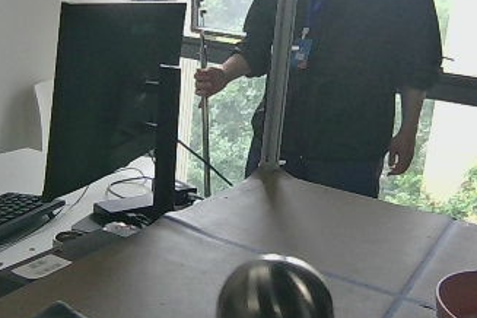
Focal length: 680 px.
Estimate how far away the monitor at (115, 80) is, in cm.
124.4
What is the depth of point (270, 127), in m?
1.426
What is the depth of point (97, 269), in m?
0.930
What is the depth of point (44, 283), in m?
0.877
